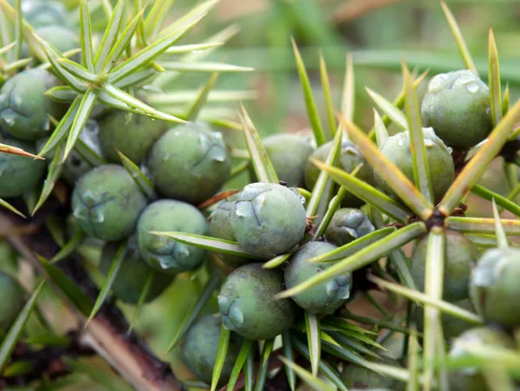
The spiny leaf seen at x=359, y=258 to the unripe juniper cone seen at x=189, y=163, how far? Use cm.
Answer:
roughly 2.2 cm
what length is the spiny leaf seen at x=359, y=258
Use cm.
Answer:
roughly 1.2 cm
